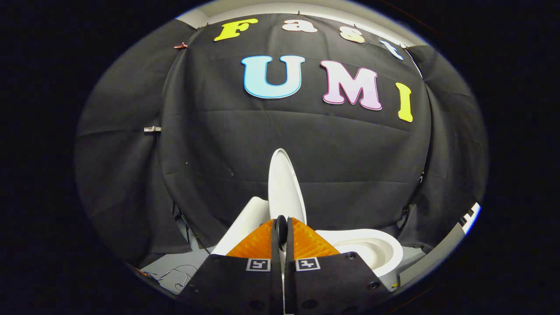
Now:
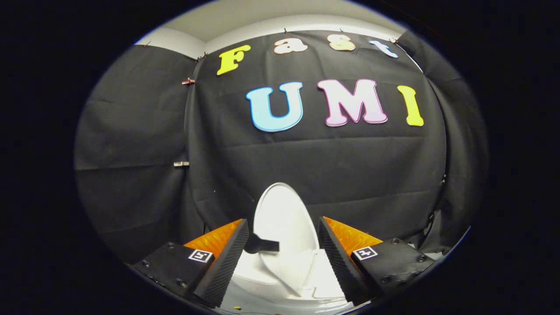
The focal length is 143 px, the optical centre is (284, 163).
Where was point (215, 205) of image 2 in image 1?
[186, 180]
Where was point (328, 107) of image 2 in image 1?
[327, 84]
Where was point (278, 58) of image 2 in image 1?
[285, 33]
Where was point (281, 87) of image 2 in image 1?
[282, 58]
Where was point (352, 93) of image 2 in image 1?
[353, 78]
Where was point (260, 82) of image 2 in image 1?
[261, 50]
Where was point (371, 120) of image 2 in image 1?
[367, 105]
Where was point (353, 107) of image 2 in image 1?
[352, 90]
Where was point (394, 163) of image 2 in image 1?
[381, 150]
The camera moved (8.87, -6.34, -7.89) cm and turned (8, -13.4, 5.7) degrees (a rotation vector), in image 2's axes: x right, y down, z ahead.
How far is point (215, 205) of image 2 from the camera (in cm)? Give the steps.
Match in image 1: (186, 180)
Lens distortion: too large to triangulate
Depth by eye: about 89.5 cm
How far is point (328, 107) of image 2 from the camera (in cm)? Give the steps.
Match in image 1: (327, 84)
Lens distortion: too large to triangulate
Depth by eye: about 68.9 cm
